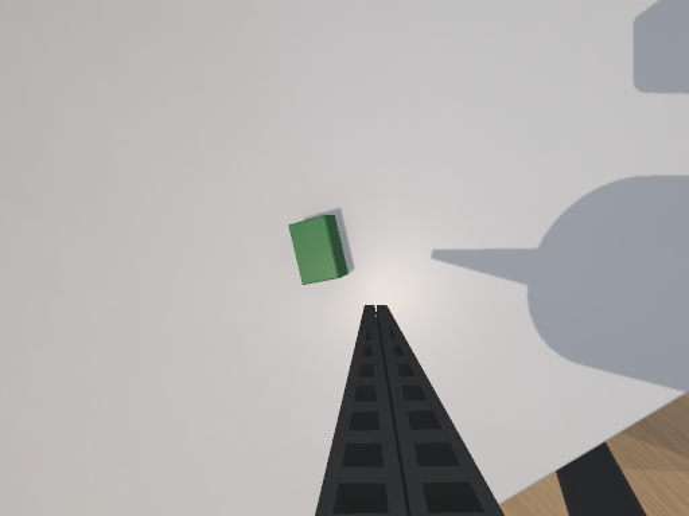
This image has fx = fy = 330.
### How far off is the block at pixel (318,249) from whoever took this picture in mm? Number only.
205

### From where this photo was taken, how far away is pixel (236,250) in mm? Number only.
251

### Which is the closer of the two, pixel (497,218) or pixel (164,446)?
pixel (497,218)

